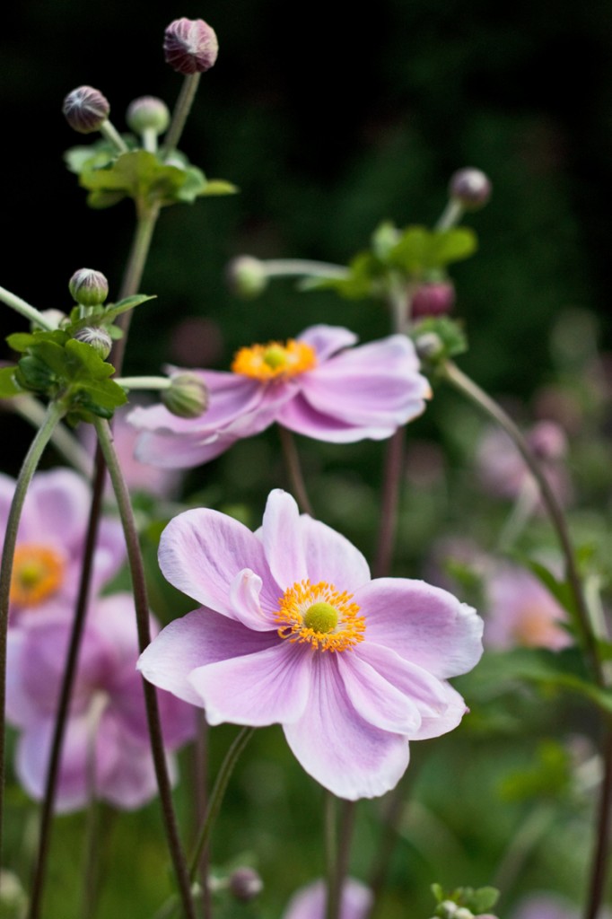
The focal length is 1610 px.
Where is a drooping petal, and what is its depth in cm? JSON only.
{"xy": [345, 739], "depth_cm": 30.7}
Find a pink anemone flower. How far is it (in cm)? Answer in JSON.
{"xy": [311, 644], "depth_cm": 32.5}
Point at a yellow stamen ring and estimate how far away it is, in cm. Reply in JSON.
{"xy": [319, 617], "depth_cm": 32.0}
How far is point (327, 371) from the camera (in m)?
0.402
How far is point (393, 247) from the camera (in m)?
0.432
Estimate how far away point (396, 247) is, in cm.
43.0
